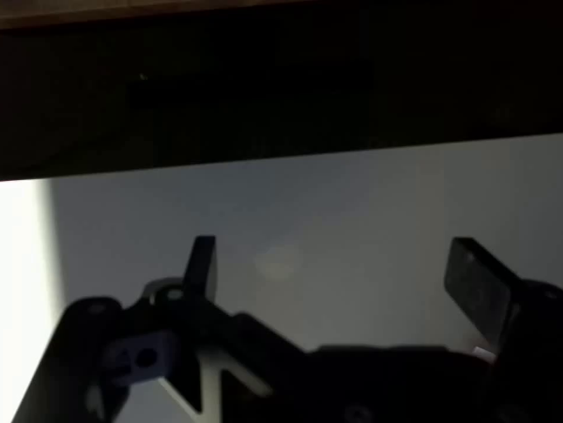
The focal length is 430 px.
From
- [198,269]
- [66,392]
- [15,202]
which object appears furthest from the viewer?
[15,202]

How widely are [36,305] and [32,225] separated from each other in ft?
0.26

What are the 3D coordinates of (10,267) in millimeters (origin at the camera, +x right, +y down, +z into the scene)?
(-266, 55, 405)

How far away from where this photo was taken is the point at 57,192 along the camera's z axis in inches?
15.89

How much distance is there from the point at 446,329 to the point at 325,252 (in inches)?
5.47

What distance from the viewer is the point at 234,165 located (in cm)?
41.2

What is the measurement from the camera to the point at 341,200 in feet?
1.37

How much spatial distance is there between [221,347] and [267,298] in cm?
33.6

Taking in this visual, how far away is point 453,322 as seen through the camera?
429 mm

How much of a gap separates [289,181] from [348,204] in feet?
0.20

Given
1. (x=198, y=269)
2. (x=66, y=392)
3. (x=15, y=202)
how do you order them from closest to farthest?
(x=66, y=392) → (x=198, y=269) → (x=15, y=202)

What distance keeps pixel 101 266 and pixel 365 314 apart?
10.32 inches

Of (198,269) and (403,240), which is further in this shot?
(403,240)

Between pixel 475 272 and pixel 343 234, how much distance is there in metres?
0.27

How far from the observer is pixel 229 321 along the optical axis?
0.316 feet

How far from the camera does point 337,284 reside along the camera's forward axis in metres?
0.42

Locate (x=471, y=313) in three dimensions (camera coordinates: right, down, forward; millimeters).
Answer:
(63, 34, 150)

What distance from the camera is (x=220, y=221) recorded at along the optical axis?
16.26 inches

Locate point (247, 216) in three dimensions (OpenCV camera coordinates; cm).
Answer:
(-3.3, 0.5, 41.4)

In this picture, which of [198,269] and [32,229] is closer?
[198,269]

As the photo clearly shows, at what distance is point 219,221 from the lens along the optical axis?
1.355ft

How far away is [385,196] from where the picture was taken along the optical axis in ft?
1.37

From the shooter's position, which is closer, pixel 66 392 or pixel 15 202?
pixel 66 392
